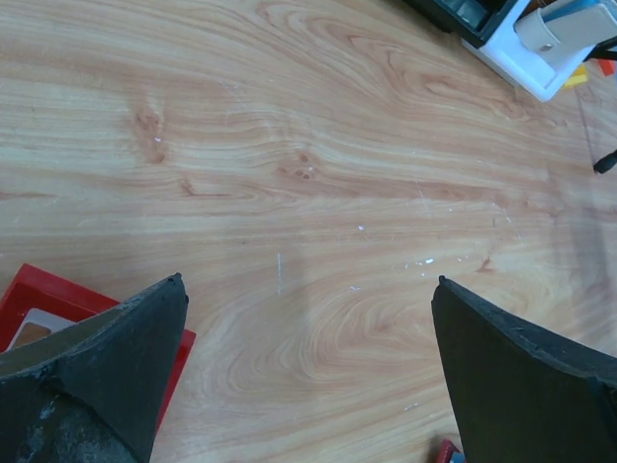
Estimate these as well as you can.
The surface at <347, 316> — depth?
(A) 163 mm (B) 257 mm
B
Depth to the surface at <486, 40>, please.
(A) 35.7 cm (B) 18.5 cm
A
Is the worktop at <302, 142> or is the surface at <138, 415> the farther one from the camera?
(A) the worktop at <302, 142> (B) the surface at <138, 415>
A
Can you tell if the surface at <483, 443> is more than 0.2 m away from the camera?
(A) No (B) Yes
A
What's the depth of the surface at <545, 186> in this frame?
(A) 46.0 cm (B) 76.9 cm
A
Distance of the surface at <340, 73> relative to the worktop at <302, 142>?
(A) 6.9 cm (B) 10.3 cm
A
